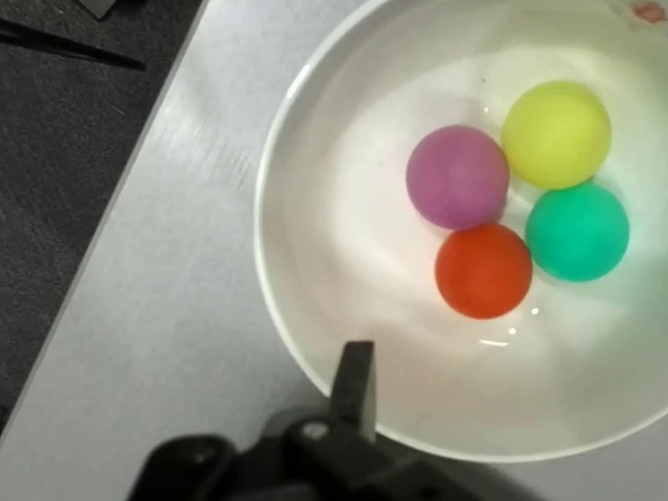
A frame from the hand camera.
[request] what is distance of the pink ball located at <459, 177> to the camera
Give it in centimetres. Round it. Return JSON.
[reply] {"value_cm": 25}
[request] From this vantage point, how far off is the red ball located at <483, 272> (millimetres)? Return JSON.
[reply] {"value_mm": 272}
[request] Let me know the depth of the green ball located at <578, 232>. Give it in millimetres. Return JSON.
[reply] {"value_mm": 252}
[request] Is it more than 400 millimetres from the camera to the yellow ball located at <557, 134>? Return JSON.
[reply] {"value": false}
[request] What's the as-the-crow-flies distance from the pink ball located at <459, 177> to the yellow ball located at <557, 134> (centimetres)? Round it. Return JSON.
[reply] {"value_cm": 4}
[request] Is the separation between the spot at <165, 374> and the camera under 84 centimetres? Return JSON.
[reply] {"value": true}
